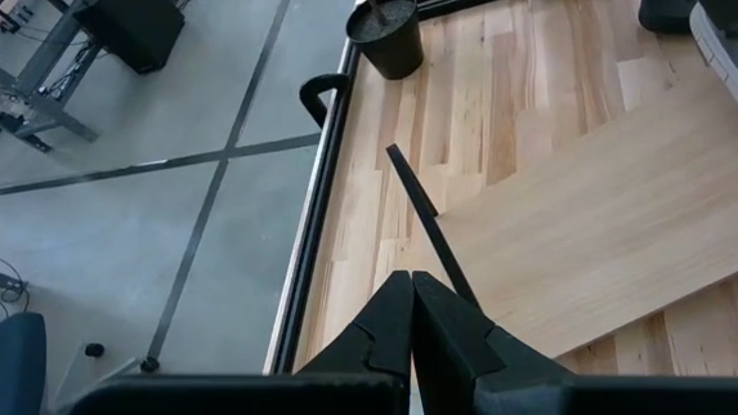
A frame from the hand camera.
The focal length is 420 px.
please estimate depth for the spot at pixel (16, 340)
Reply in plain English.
In camera coordinates, the spot at pixel (16, 340) has a depth of 144.5 centimeters.
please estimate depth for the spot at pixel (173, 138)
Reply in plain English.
In camera coordinates, the spot at pixel (173, 138) has a depth of 274.3 centimeters.
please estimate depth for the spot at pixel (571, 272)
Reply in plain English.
In camera coordinates, the spot at pixel (571, 272) has a depth of 39.8 centimeters.
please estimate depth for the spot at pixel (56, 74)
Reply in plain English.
In camera coordinates, the spot at pixel (56, 74) has a depth of 331.0 centimeters.
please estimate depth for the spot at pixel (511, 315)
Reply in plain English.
In camera coordinates, the spot at pixel (511, 315) has a depth of 40.3 centimeters.
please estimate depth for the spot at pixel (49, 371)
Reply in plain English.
In camera coordinates, the spot at pixel (49, 371) has a depth of 209.9 centimeters.
